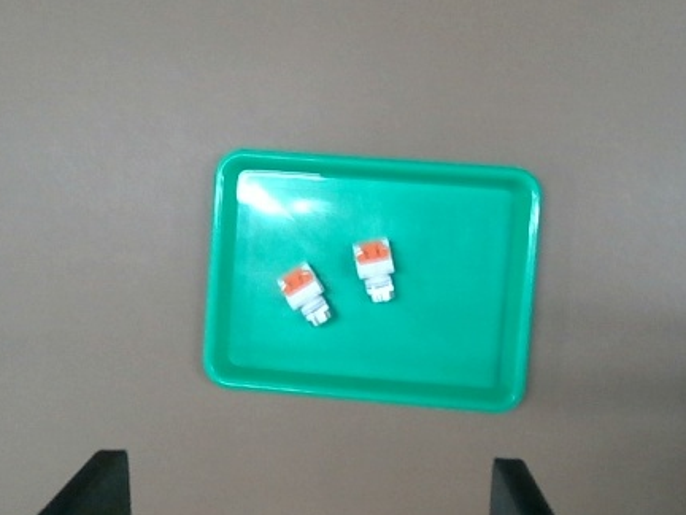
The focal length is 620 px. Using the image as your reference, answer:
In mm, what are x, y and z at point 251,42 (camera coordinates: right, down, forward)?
(-99, -233, 666)

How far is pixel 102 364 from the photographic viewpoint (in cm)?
68.9

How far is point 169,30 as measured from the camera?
67.2 cm

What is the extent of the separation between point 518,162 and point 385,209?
0.490 ft

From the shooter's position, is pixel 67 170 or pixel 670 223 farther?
pixel 67 170

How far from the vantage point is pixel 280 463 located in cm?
67.9

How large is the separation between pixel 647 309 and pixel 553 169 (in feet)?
0.586

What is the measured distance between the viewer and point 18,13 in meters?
0.683

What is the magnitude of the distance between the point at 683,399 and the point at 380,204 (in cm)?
38.4

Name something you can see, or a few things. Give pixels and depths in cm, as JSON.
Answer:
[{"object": "green tray", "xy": [456, 320], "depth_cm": 65.9}]

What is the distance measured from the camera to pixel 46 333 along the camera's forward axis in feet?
2.271

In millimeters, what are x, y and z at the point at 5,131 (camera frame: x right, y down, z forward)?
(-377, -141, 688)

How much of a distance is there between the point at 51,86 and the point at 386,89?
14.59 inches

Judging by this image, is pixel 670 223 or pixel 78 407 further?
pixel 78 407

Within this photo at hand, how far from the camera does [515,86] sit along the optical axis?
0.648m

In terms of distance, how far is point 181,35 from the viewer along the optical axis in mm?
671

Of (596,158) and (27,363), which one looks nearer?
(596,158)

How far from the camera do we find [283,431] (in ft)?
2.222
